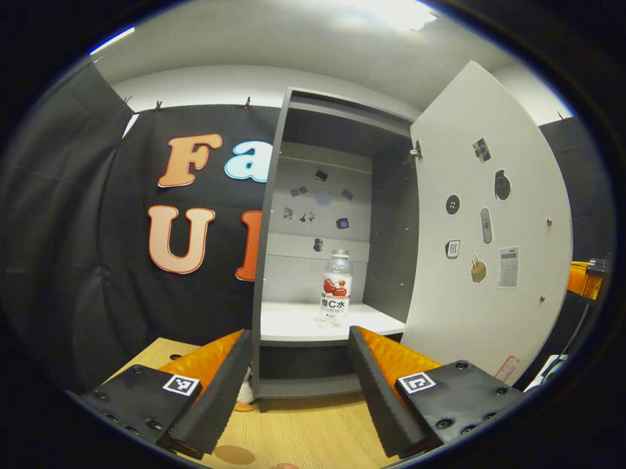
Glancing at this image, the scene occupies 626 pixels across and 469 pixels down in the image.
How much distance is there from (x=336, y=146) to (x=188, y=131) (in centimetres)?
73.5

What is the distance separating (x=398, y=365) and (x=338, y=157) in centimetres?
76.1

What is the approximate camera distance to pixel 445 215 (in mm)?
373

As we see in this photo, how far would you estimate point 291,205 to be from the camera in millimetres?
679

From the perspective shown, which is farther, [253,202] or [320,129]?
[253,202]

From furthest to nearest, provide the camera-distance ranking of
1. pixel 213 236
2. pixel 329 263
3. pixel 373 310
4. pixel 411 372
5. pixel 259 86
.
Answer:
1. pixel 259 86
2. pixel 213 236
3. pixel 373 310
4. pixel 329 263
5. pixel 411 372

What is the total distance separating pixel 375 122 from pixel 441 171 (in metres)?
0.236

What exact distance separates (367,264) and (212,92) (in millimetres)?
1313

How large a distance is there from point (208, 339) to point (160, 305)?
27.3 centimetres

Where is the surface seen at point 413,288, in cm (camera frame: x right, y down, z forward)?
(23.9, 14.3, 43.6)

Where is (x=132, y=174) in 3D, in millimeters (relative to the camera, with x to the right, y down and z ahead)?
(-859, -335, 681)

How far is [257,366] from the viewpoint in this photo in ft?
1.101

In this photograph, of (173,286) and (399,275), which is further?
(173,286)

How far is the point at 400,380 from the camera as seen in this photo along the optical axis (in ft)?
0.223

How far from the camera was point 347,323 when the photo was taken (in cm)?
45.1

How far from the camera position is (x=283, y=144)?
27.06 inches

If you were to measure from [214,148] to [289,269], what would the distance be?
69.4 cm

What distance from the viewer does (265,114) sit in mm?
894

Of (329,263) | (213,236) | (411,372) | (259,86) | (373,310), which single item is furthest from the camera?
(259,86)

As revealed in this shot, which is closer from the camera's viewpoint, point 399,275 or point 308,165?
point 399,275

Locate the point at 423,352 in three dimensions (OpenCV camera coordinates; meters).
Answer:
(0.242, 0.282, 0.332)

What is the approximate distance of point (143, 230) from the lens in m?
0.689

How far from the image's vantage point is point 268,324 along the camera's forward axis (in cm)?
39.7
